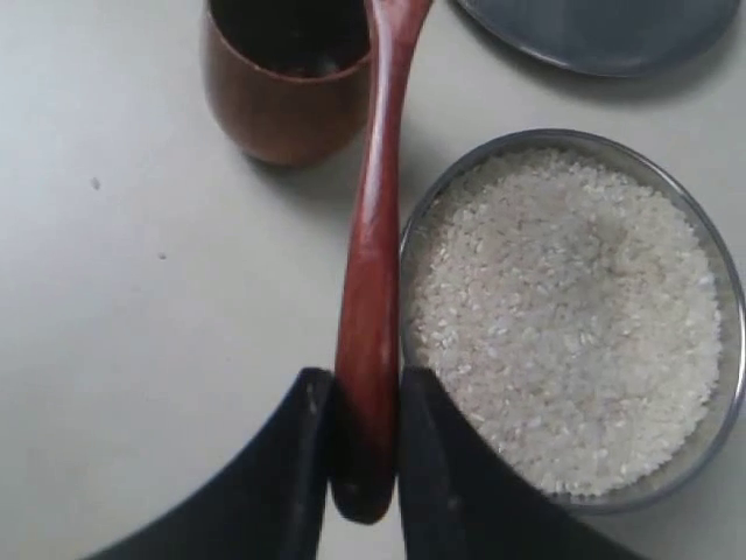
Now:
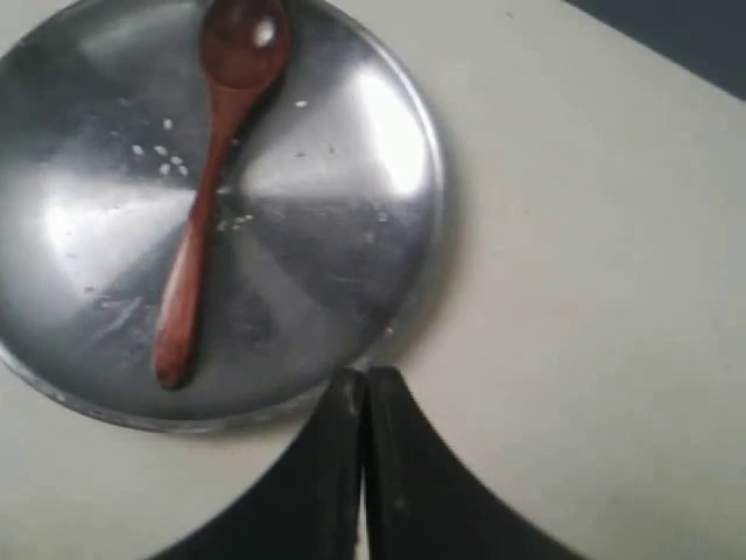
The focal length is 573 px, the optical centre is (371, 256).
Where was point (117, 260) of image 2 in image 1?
out of view
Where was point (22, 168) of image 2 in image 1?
out of view
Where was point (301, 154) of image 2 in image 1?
out of view
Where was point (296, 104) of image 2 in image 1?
out of view
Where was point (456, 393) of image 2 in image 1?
[718, 134]
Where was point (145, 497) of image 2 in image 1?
[507, 117]
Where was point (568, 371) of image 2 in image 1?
out of view
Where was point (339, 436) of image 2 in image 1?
on the gripper
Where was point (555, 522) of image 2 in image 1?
out of view
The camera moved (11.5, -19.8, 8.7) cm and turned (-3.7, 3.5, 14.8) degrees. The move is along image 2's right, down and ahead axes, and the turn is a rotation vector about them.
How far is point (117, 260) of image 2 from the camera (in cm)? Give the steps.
In image 1: out of view, so can't triangulate
Depth ≈ 23.1 cm
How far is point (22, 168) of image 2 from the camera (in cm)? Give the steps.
In image 1: out of view, so can't triangulate
Depth ≈ 22.9 cm
